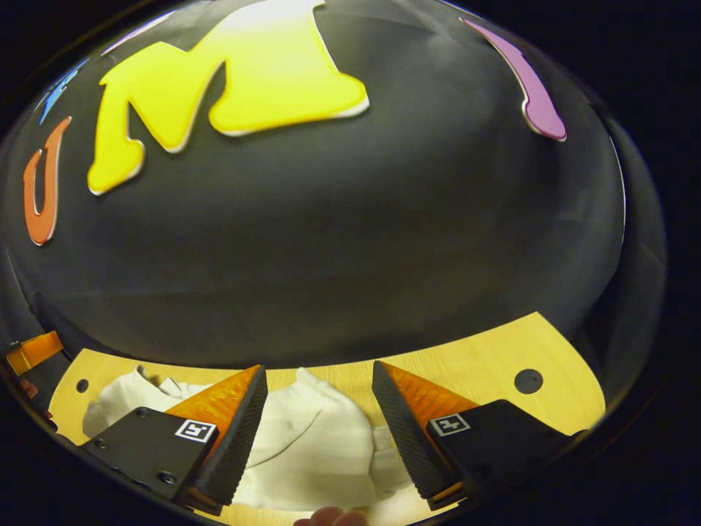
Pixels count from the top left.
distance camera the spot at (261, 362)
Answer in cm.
31.2cm

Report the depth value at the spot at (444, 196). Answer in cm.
23.1cm

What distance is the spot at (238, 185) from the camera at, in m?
0.196m

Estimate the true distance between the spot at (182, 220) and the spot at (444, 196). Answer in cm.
28.3cm

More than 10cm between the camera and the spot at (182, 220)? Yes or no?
yes

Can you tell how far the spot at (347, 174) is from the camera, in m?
0.207m

